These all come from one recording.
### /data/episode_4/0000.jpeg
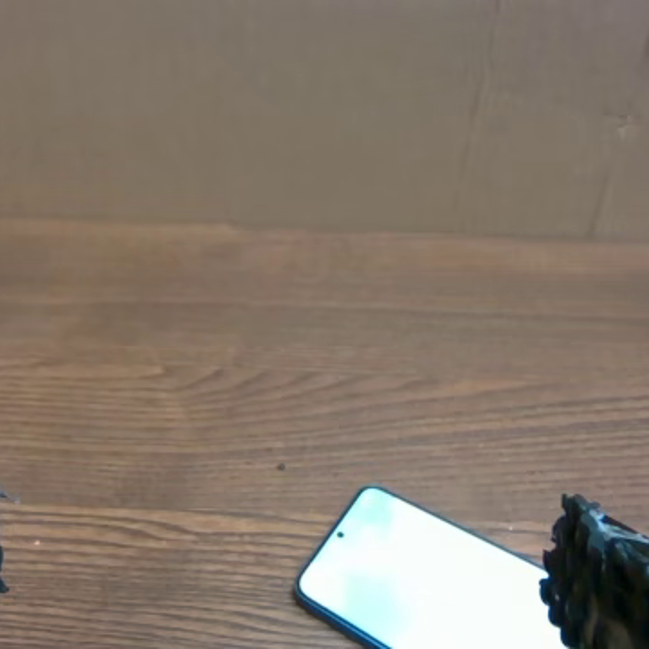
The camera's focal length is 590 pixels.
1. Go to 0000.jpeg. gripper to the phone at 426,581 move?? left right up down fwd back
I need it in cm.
6.4 cm right, 14.3 cm down, 11.1 cm forward
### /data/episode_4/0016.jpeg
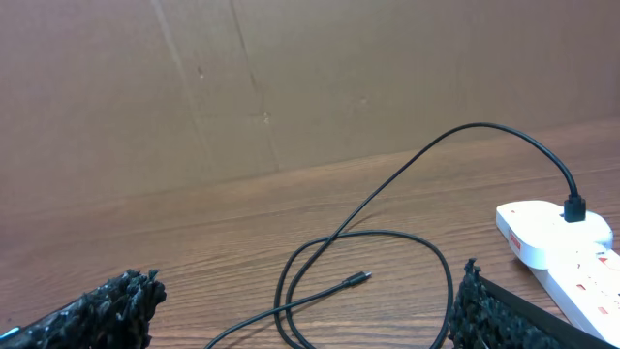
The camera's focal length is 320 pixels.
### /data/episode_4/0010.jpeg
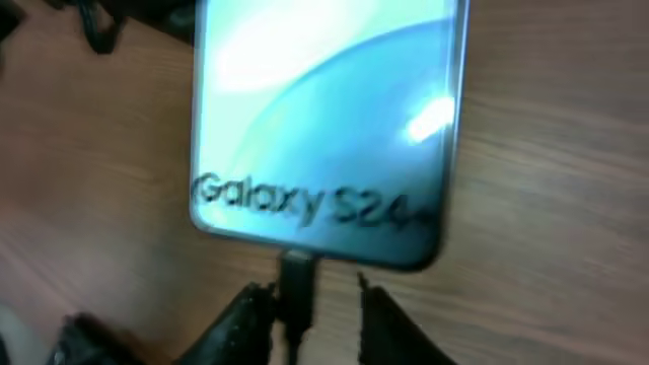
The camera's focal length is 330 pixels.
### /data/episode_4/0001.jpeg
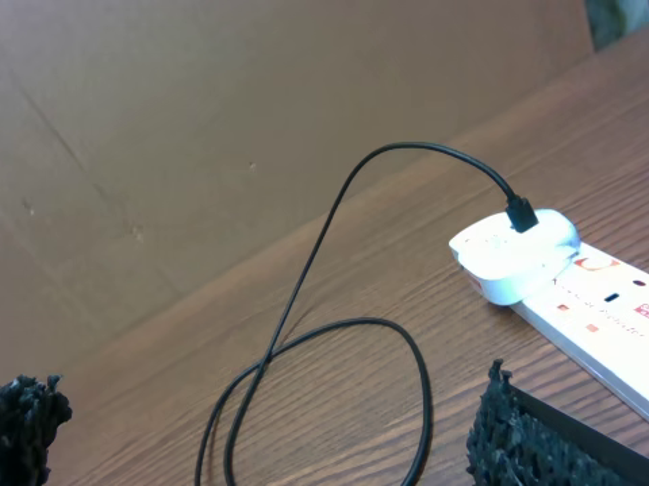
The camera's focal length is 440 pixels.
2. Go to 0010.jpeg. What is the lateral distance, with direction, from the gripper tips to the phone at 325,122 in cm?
0.1 cm right
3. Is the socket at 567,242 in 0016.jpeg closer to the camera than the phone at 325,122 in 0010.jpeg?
No
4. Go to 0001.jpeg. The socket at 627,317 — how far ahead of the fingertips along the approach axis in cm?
About 12.7 cm
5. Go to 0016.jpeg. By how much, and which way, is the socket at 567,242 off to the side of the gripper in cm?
21.6 cm right
